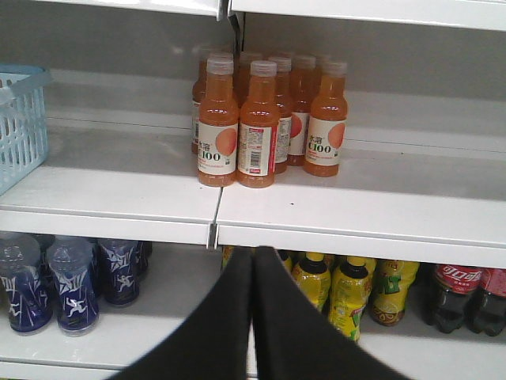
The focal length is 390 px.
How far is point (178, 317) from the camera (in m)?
0.769
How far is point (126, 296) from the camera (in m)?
0.778
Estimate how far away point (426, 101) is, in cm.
80.0
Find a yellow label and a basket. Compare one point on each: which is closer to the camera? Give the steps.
Yellow label: pixel (315, 285), depth ≈ 65.8 cm
Basket: pixel (24, 130), depth ≈ 58.9 cm
Depths: 58.9 < 65.8
Answer: basket
